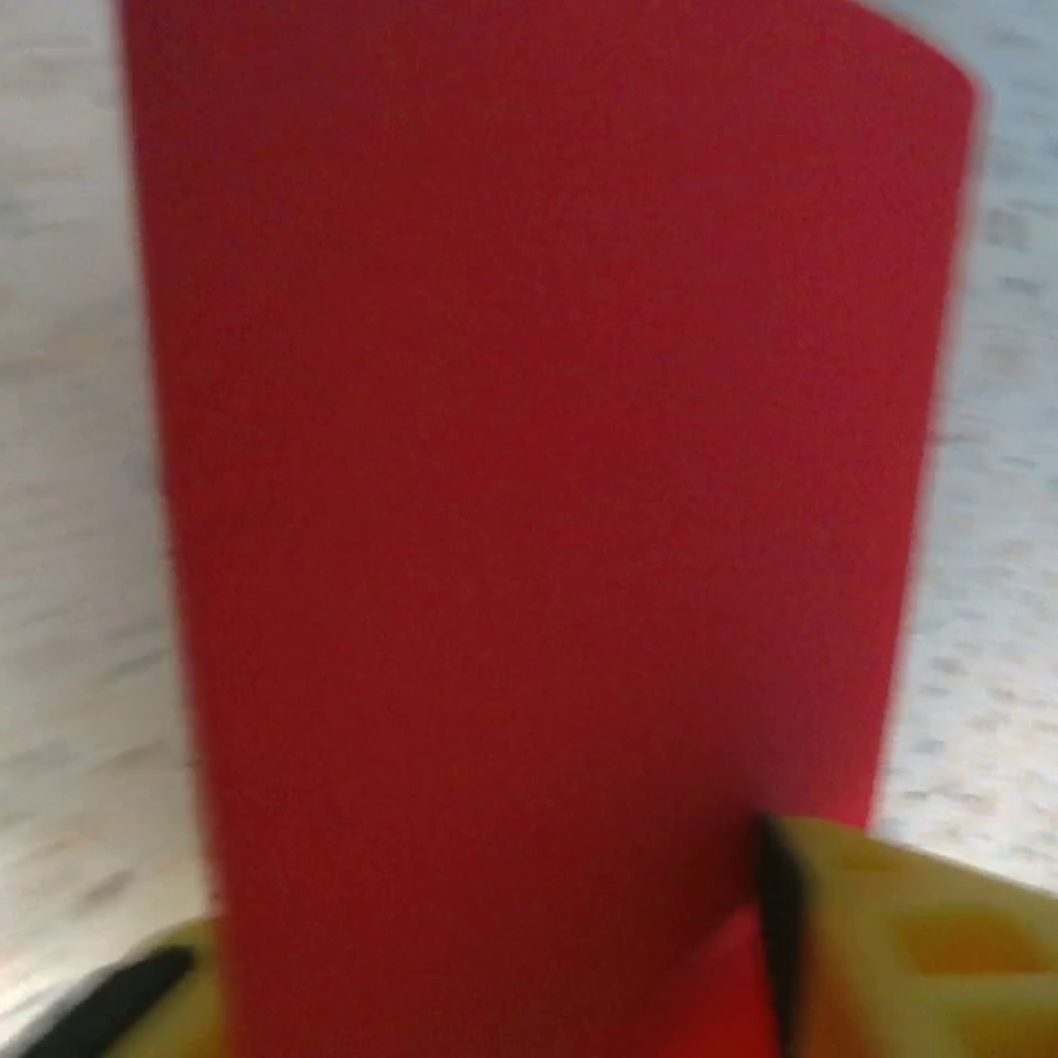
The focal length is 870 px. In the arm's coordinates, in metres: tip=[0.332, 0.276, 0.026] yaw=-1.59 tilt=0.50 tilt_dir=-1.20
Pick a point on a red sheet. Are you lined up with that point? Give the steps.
Red sheet: at (549, 298)
Where the gripper would land: (650, 858)
Error right in the picture ≈ -0.007 m
Error up in the picture ≈ 0.058 m
Picture right, in the arm's axes = (cos(yaw), sin(yaw)) = (cos(-1.59), sin(-1.59)) = (-0.019, -1.000)
Picture up, in the arm's axes = (-sin(yaw), cos(yaw)) = (1.000, -0.019)
Move = error right × picture right + error up × picture up = -0.007 × (-0.019, -1.000) + 0.058 × (1.000, -0.019) = (0.058, 0.006) m
Goal = tip + move = (0.332, 0.276) + (0.058, 0.006) = (0.390, 0.282) m
Length of the move = √(0.058² + 0.006²) = 0.058 m
Lined up (within 0.02 m)? 0.058 ≥ 0.02, so no
